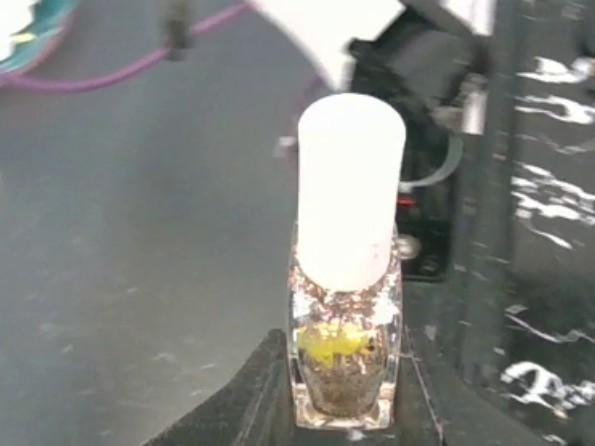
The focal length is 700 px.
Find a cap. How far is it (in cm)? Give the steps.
Location: (353, 132)
Edges: (299, 191), (397, 193)
Size in pixels = sqrt((397 - 299)^2 + (193 - 191)^2) = 98 px
Actual size: about 1.5 cm
Distance = focal length * actual size / size in pixels = 700 * 1.5 / 98 = 10.7 cm
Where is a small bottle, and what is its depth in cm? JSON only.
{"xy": [344, 259], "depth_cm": 11.5}
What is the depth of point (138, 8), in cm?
67.5
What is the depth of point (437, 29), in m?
0.42
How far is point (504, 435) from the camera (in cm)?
8.9
